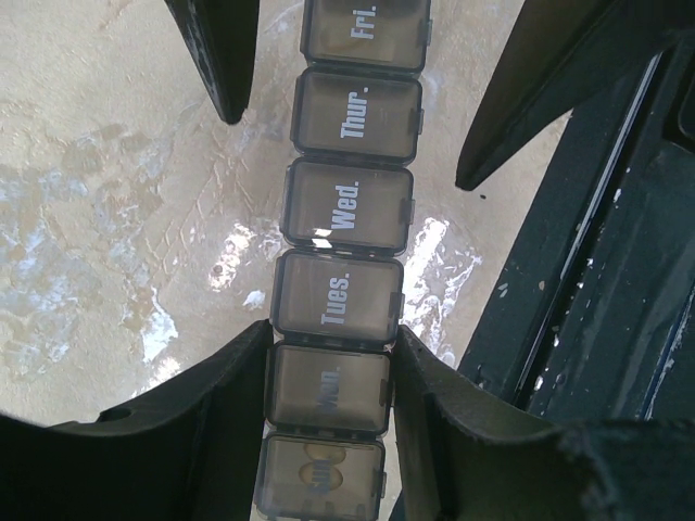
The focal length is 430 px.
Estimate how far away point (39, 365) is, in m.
0.19
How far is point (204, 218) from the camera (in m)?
0.20
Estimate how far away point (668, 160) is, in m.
0.24
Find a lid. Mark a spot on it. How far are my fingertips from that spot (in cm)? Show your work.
Where the fingertips would meet: pixel (331, 334), depth ≈ 14.8 cm
Lid: pixel (341, 206), depth ≈ 12.9 cm
Ahead = object depth − fingertip depth = 12.9 − 14.8 = -1.9 cm
Right of the fingertips ≈ 0.4 cm
Down from the fingertips ≈ -4.2 cm
Total distance = √(ahead² + right² + down²) = √((-1.9)² + 0.4² + (-4.2)²) = 4.6 cm
